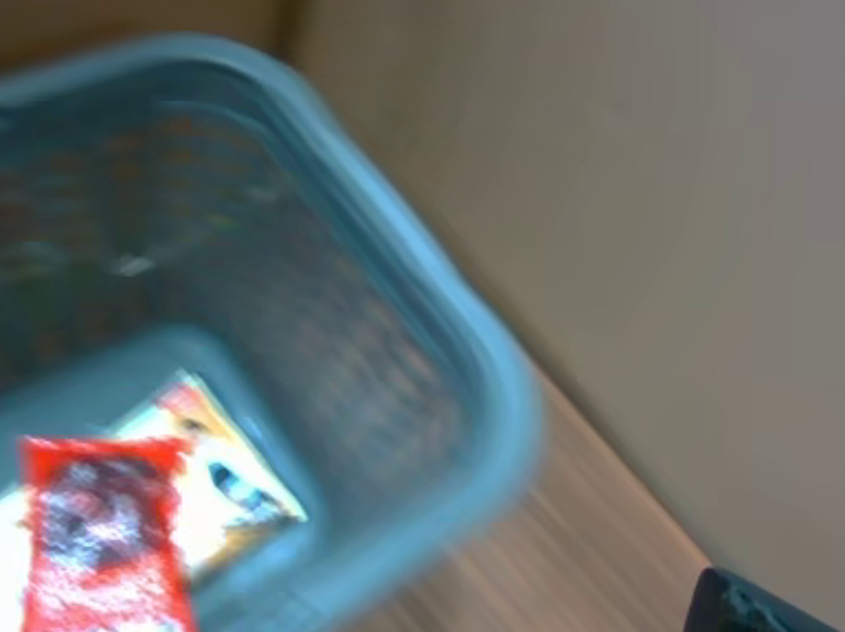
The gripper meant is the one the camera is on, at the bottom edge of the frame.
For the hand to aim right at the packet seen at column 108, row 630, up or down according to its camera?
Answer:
down
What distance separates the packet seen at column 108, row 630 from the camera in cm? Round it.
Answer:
43
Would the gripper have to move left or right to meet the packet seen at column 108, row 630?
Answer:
left
